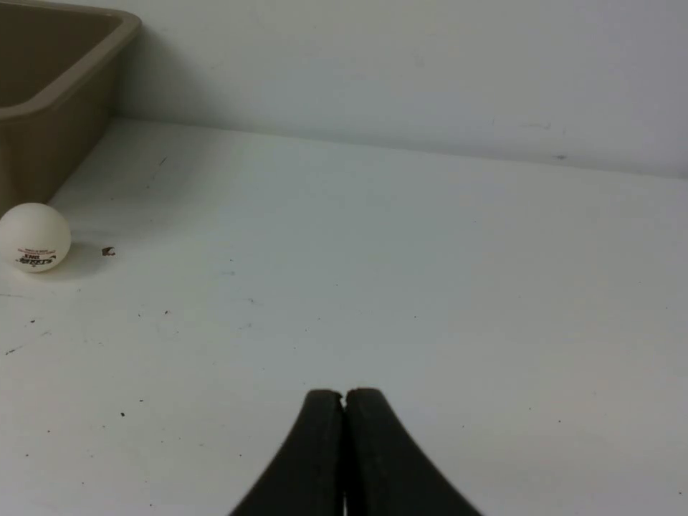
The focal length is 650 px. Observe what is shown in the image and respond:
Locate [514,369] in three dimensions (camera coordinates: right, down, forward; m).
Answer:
(0.095, 0.062, 0.365)

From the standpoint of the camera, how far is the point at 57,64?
0.537m

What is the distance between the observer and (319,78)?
564 mm

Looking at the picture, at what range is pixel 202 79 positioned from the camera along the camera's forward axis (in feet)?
1.858

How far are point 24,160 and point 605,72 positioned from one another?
17.80 inches

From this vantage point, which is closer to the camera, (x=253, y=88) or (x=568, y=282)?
(x=568, y=282)

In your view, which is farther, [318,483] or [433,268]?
[433,268]

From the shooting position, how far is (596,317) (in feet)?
1.356

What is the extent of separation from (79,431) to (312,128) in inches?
14.37

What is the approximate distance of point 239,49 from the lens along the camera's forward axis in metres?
0.551

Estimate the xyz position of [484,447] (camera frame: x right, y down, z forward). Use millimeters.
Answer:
(68, 92, 317)

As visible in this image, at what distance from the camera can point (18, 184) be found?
40.3 centimetres

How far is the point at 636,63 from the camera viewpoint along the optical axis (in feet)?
1.795

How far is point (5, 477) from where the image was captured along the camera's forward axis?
274 mm

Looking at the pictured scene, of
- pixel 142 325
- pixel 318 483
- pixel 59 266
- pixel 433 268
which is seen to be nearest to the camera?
pixel 318 483

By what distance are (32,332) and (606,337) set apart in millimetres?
330

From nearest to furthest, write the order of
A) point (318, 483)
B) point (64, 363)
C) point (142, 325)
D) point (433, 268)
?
point (318, 483) → point (64, 363) → point (142, 325) → point (433, 268)

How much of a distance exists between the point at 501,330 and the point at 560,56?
0.272m

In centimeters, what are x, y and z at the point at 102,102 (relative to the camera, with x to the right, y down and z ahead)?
(-19.0, -12.2, 51.0)

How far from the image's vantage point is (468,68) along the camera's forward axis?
0.555m

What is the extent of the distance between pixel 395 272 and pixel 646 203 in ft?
0.839

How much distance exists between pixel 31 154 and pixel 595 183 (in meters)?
0.445

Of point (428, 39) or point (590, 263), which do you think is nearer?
point (590, 263)
